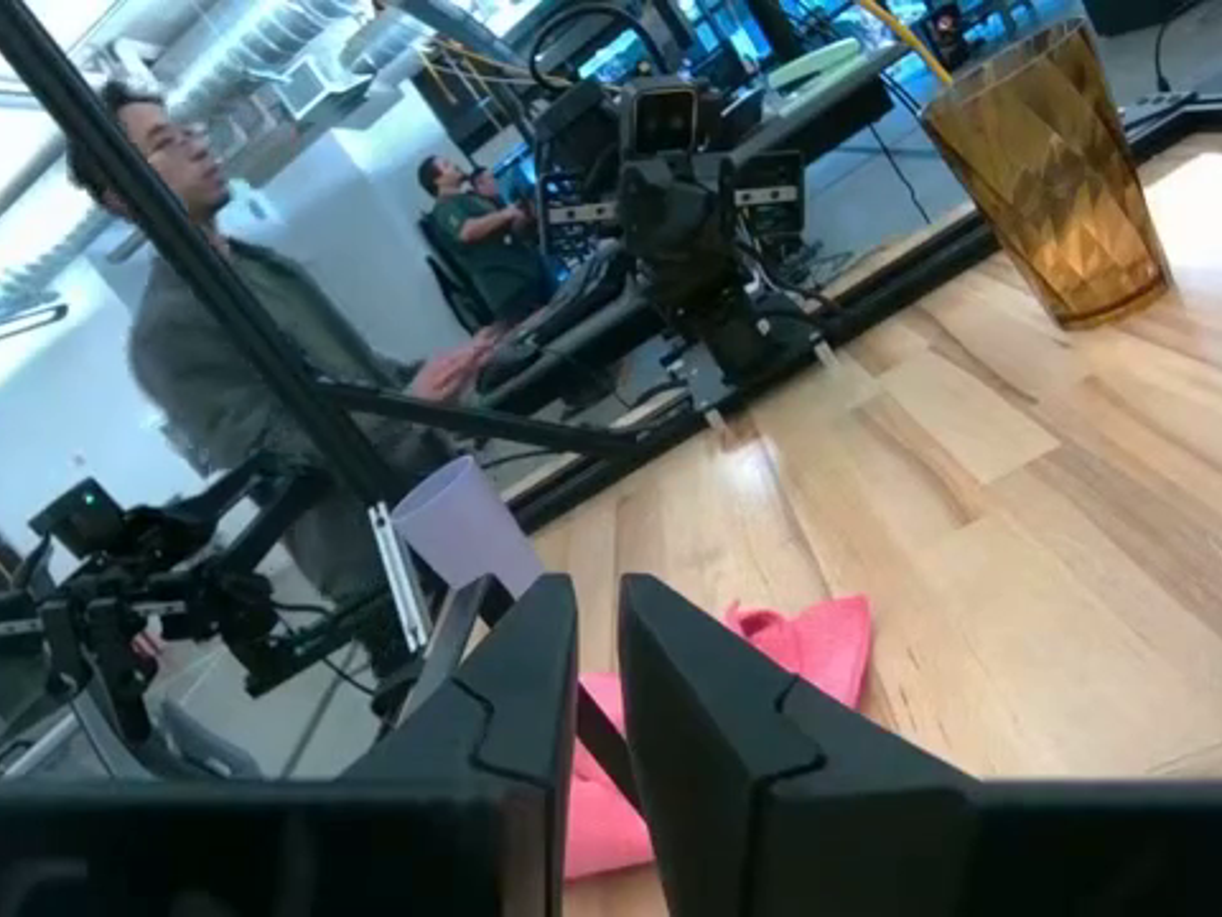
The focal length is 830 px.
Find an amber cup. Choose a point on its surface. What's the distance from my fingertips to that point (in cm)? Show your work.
Where the fingertips would meet: at (610, 606), depth: about 10.9 cm
Amber cup: at (1024, 128), depth: about 44.4 cm
Ahead = object depth - fingertip depth = 44.4 - 10.9 = 33.5 cm
Right of the fingertips: about 25.9 cm
Down from the fingertips: about -20.2 cm
Straight-line distance = sqrt(ahead^2 + right^2 + down^2) = sqrt(33.5^2 + 25.9^2 + (-20.2)^2) = 46.9 cm
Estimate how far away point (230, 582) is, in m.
0.896
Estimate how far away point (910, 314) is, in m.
0.671
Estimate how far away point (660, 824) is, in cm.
9.0
